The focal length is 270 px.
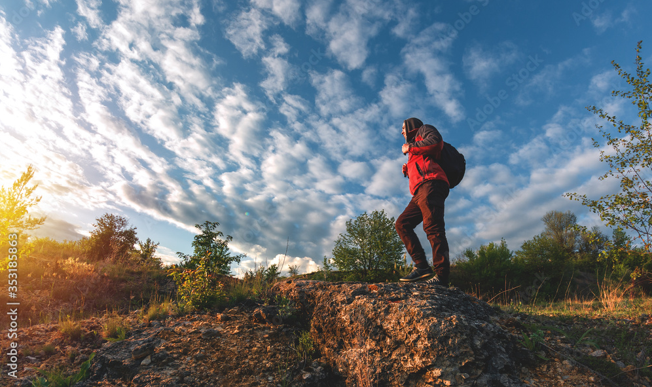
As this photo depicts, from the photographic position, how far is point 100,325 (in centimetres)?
487

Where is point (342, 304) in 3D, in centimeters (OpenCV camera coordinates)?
(23, 150, 371)

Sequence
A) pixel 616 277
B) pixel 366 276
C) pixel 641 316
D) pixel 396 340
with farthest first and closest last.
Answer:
1. pixel 616 277
2. pixel 366 276
3. pixel 641 316
4. pixel 396 340

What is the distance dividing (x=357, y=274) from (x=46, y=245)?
1513cm

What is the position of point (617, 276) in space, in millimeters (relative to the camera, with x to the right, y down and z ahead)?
(21982, 6280, 20690)

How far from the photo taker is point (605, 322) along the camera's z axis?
4.25 m

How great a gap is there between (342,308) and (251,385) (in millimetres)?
1357

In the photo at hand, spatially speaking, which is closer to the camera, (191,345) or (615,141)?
(191,345)

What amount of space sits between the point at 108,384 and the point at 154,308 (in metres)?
1.83

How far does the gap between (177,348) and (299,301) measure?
1.73 meters

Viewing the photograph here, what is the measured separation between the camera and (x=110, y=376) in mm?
3289

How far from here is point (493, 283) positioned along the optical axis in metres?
18.0

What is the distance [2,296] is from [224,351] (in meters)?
7.57

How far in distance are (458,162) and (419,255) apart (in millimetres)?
1838

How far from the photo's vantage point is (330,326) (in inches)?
145

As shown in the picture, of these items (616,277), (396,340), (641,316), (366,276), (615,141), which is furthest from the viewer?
(616,277)

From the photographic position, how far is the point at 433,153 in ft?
15.3

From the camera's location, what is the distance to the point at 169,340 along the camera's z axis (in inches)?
150

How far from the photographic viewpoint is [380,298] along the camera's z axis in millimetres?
3559

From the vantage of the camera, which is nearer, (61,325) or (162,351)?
(162,351)

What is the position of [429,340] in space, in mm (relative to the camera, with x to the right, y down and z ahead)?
(1075, 1535, 2854)

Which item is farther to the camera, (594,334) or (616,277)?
(616,277)

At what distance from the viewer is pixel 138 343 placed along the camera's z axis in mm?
3759
